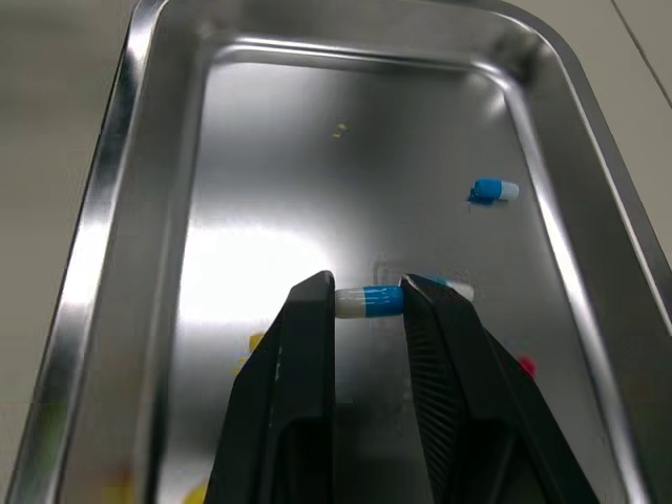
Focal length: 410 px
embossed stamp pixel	No embossed stamp visible
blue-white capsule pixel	(368, 300)
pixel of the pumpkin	Not in the image
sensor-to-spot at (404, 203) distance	7 inches
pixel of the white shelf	No white shelf in view
